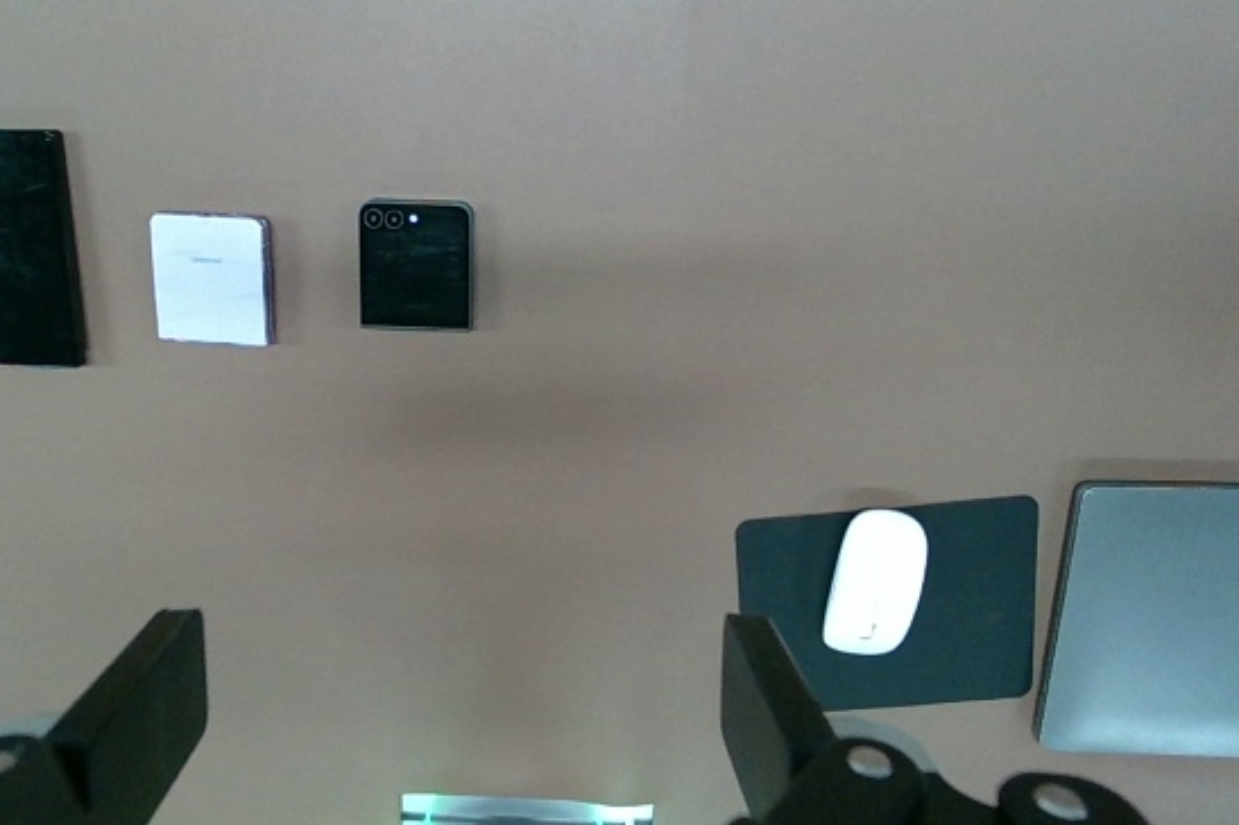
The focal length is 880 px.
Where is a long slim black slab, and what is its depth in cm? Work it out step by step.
Location: (16, 248)
Edge pixels: (4, 131), (32, 365)
Apparent size = √((32 − 4)² + (365 − 131)²) = 236 px
Physical size ≈ 15.6 cm
Distance from the camera = focal length × physical size ÷ apparent size = 880 × 15.6 ÷ 236 = 58.2 cm
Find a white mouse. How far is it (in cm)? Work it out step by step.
Location: (879, 583)
Edge pixels: (834, 572), (919, 593)
Apparent size = √((919 − 834)² + (593 − 572)²) = 88 px
Physical size ≈ 6.3 cm
Distance from the camera = focal length × physical size ÷ apparent size = 880 × 6.3 ÷ 88 = 63.0 cm
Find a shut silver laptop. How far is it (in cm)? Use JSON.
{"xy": [1149, 622], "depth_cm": 60.9}
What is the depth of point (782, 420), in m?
0.591
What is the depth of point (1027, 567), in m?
0.609
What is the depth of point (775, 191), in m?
0.551
